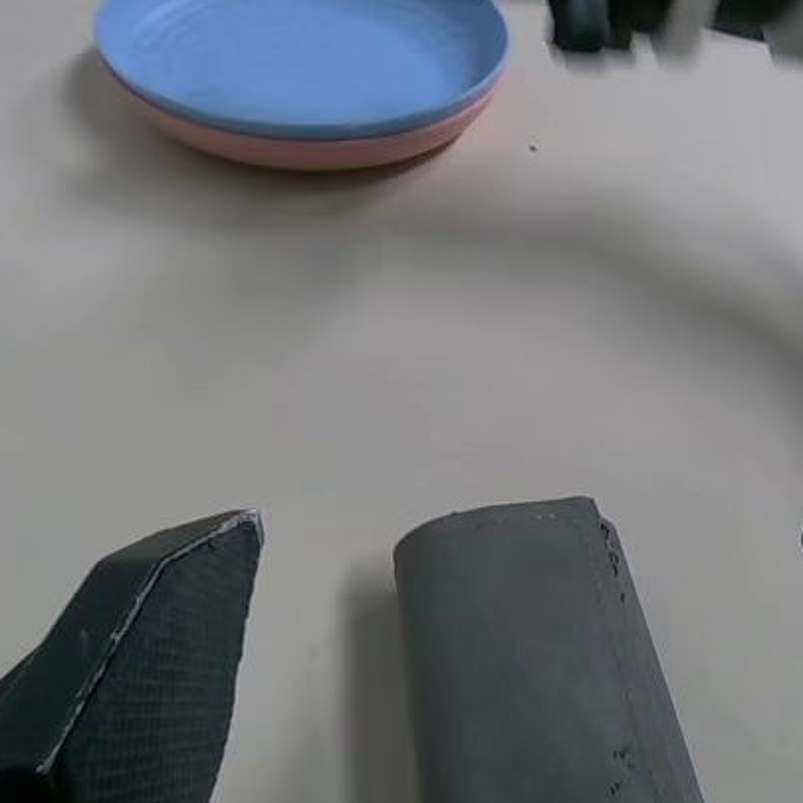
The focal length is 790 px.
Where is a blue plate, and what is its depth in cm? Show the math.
Position in the image: (278, 64)
Opposite edges: (110, 65), (500, 65)
Size in the image = 500 − 110 = 390 px
Actual size ≈ 17.7 cm
Depth = focal length × actual size ÷ size in the image = 790 × 17.7 ÷ 390 = 35.9 cm
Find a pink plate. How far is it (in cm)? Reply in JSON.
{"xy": [252, 149], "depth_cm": 31.6}
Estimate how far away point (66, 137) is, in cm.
35.1
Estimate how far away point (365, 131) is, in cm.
31.3
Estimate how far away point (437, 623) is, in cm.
18.3
